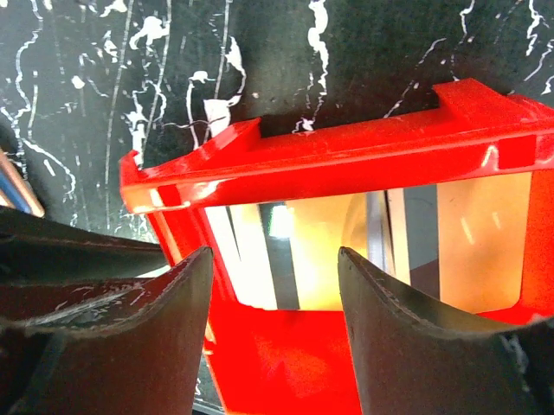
distance from the point at column 402, row 186 to the point at column 530, row 300?
A. 111 mm B. 58 mm
A
distance from camera to the point at column 39, row 66?
A. 101 mm B. 179 mm
B
What distance separates the point at column 30, row 260 from the point at column 402, row 362?
A. 259 mm B. 82 mm C. 458 mm D. 146 mm
D
From this vantage point, how far off is the point at column 402, row 362?
A. 34 mm B. 72 mm C. 334 mm D. 155 mm
B
How much more depth does the point at column 530, row 300 have than the point at column 402, row 186?
A. 63 mm B. 41 mm
A
What depth does the camera see the point at column 304, row 77 at?
A. 151 mm B. 213 mm C. 301 mm
A
